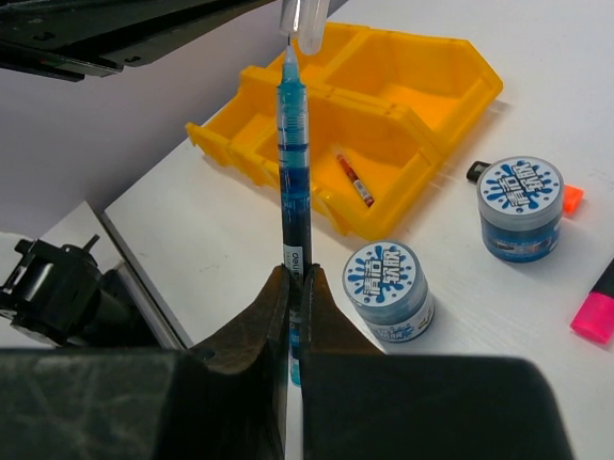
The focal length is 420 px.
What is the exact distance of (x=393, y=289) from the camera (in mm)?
319

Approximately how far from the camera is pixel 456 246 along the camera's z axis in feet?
1.300

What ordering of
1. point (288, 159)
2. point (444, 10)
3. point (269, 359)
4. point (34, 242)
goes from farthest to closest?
point (444, 10), point (34, 242), point (288, 159), point (269, 359)

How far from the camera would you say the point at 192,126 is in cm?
56.4

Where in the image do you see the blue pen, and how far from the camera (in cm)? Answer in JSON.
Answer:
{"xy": [294, 174], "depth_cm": 12.8}

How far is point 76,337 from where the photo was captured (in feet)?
1.415

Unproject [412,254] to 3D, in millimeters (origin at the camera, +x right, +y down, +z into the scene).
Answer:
(84, 19, 331)

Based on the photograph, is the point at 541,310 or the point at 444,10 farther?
the point at 444,10

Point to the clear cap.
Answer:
(312, 14)

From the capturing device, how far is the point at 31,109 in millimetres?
584

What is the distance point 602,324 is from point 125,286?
50.1 cm

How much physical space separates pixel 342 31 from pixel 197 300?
0.390 m

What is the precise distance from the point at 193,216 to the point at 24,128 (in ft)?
0.898

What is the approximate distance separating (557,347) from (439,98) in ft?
1.065

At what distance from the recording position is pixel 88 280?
41.1 cm

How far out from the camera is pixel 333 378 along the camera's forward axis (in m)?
0.033

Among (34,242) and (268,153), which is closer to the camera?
(34,242)

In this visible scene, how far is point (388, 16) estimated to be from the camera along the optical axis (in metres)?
0.671

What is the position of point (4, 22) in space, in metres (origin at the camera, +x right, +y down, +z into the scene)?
(-0.071, -0.048, 0.098)
